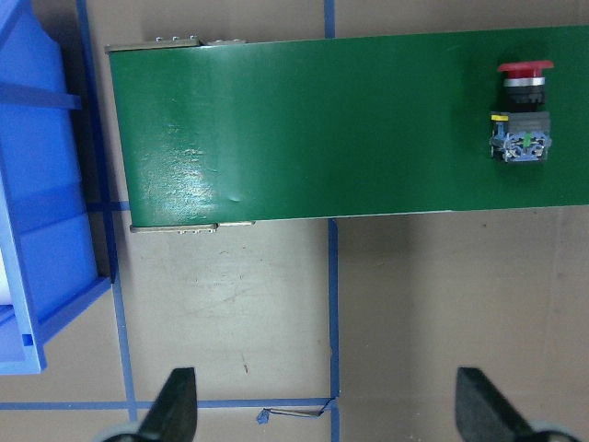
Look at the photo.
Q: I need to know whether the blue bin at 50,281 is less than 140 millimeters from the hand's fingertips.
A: No.
